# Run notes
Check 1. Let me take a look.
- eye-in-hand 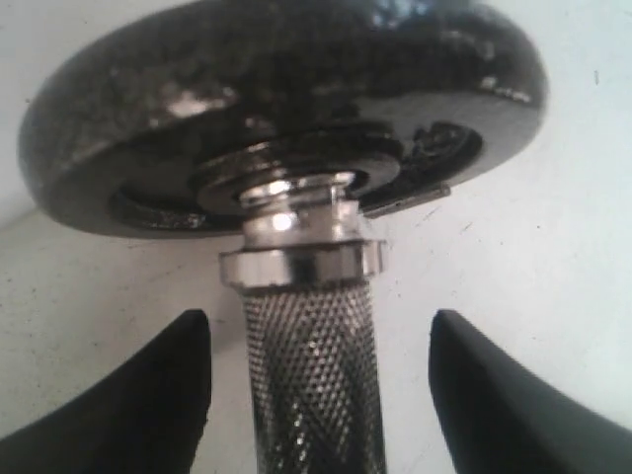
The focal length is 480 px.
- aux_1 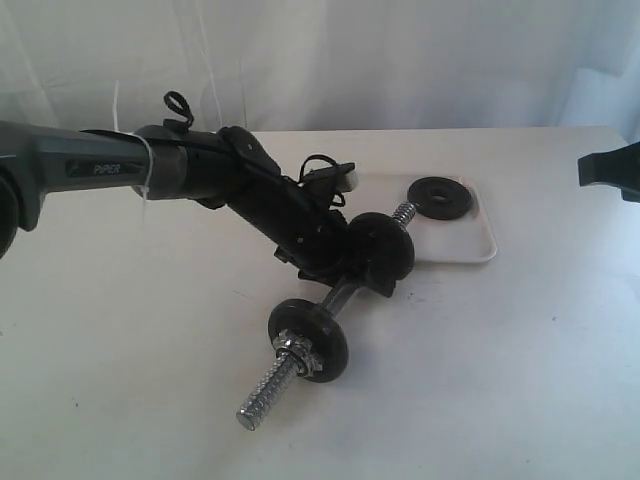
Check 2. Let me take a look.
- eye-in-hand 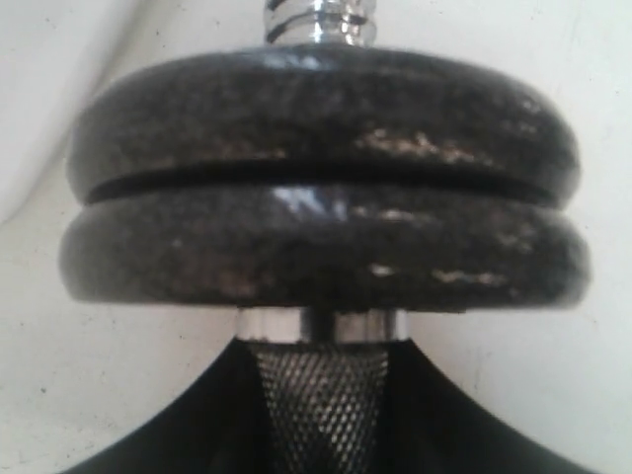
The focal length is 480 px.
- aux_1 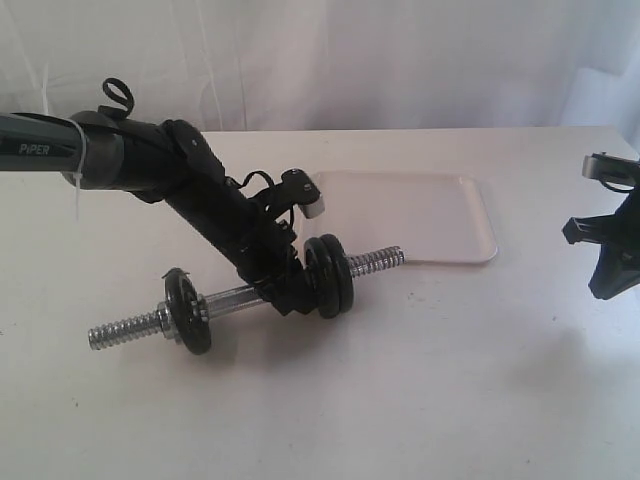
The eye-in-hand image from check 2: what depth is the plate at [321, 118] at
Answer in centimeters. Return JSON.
{"result_cm": 6.1}
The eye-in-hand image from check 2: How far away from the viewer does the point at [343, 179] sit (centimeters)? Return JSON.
{"result_cm": 6.3}
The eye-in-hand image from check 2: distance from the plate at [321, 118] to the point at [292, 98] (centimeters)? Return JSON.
{"result_cm": 0.5}
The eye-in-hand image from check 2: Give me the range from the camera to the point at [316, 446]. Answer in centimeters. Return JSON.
{"result_cm": 8.3}
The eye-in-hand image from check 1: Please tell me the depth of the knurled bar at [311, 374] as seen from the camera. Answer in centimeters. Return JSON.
{"result_cm": 8.1}
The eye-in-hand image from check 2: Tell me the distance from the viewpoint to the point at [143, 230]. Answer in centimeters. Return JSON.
{"result_cm": 6.8}
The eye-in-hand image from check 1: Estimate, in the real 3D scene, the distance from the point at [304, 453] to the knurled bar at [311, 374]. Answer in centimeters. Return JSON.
{"result_cm": 1.3}
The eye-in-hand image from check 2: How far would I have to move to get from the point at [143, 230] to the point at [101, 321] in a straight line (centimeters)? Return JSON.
{"result_cm": 9.1}
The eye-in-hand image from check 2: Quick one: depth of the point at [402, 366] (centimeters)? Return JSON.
{"result_cm": 8.8}
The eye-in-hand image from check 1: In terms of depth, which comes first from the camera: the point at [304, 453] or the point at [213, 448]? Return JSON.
{"result": "point at [304, 453]"}
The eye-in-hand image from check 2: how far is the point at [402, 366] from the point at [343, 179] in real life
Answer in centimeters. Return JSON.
{"result_cm": 4.3}
